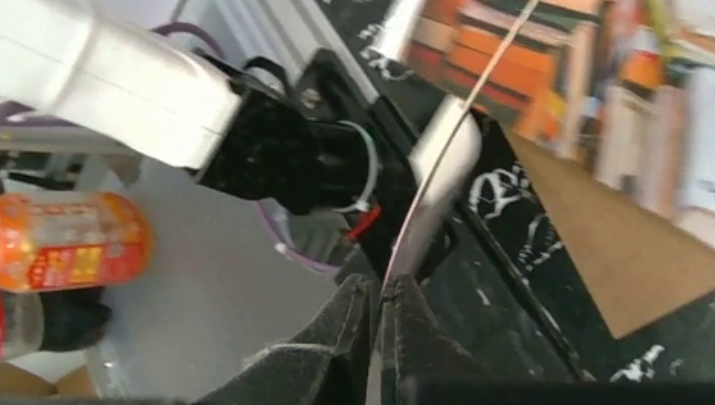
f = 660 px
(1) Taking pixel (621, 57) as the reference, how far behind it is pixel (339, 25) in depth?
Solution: 16.8 cm
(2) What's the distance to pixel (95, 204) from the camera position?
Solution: 71.9 cm
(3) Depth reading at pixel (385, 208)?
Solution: 46.8 cm
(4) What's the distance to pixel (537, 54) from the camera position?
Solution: 37.9 cm
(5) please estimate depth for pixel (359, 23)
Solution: 49.4 cm
